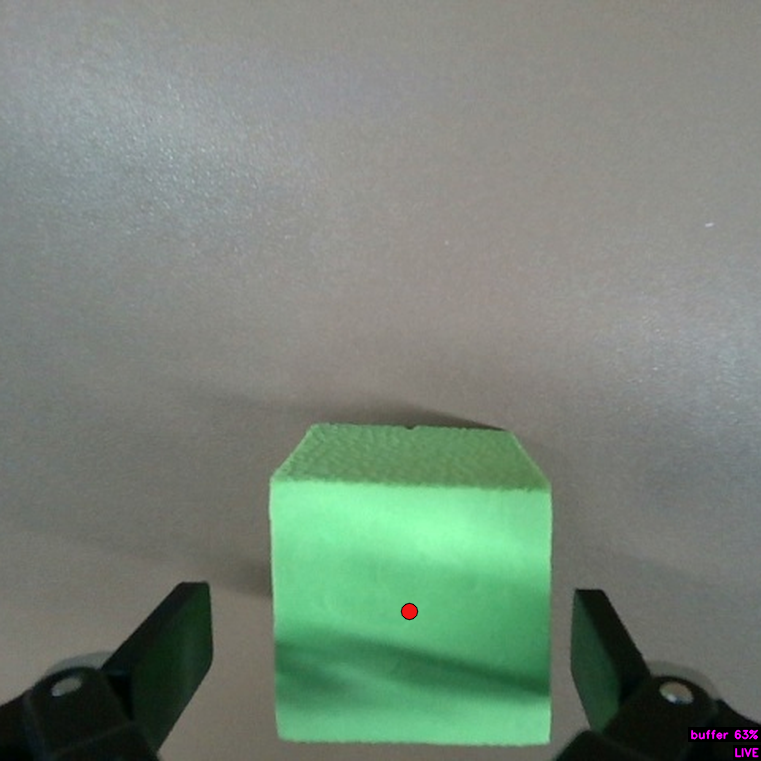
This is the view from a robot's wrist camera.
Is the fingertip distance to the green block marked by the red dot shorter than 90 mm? Yes.
